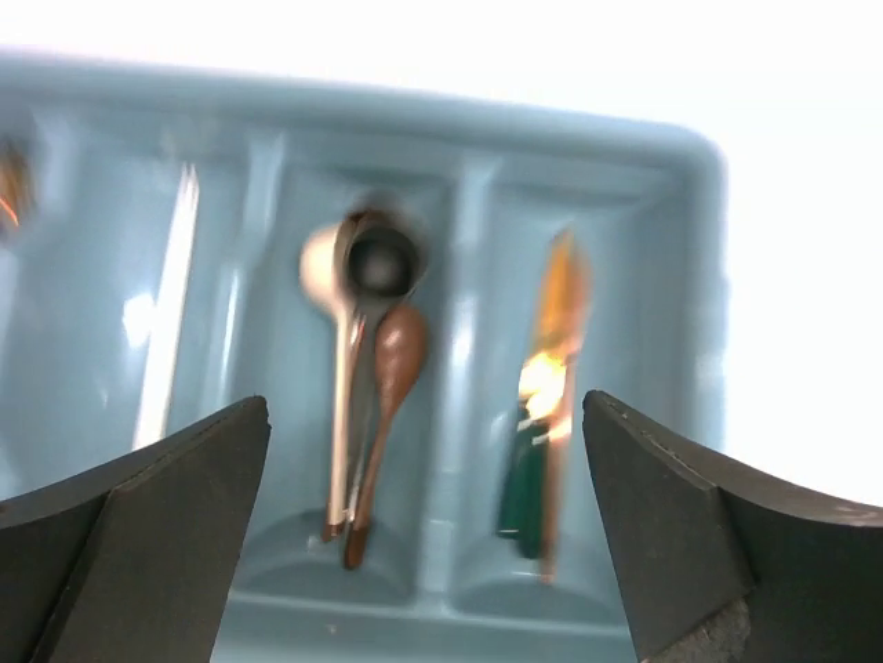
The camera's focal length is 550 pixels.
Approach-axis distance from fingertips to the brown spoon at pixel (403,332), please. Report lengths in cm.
12.9cm
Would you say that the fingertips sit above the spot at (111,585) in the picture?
yes
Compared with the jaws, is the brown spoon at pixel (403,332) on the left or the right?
left
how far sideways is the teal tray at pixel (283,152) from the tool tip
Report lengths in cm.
left by 8.6cm
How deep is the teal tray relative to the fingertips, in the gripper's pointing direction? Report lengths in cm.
20.1cm
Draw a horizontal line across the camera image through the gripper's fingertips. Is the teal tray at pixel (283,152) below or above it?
above
